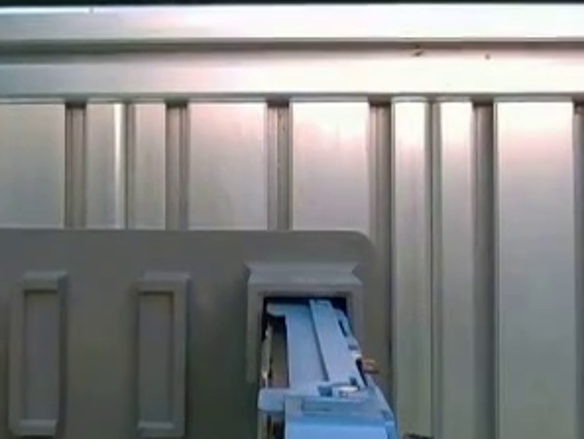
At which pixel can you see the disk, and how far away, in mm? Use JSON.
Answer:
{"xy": [323, 436], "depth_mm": 135}

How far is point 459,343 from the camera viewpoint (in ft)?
1.006

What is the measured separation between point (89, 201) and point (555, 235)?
0.181m

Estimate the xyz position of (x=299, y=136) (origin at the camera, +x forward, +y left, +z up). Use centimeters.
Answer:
(30.1, -0.3, 3.2)

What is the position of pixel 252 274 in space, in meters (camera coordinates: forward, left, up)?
(0.279, 0.014, -0.019)

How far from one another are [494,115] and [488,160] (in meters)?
0.018

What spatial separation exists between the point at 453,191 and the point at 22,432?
184mm

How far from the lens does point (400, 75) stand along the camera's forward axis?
0.301 meters

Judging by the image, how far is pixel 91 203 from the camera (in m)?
0.300

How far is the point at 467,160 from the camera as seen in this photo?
0.303 meters

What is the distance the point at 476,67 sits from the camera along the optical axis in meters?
0.302

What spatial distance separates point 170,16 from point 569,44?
156 mm

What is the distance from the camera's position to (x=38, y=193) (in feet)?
0.985

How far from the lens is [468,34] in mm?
300

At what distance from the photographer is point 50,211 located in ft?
0.984
